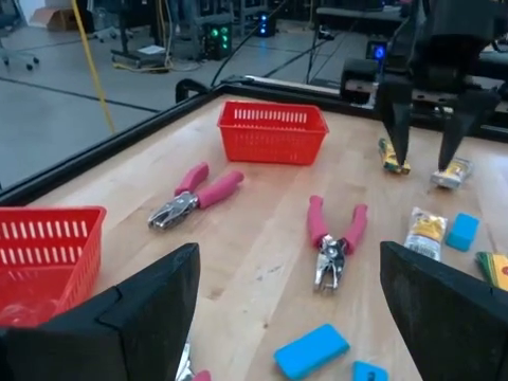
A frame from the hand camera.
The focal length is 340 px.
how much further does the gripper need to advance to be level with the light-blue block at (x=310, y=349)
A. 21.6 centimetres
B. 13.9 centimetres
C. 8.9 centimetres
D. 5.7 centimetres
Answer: C. 8.9 centimetres
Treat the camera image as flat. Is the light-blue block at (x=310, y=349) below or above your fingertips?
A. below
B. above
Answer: A. below
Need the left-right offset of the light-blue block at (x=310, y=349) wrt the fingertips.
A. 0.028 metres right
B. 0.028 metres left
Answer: A. 0.028 metres right
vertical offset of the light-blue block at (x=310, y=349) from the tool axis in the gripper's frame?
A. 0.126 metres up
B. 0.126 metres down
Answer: B. 0.126 metres down
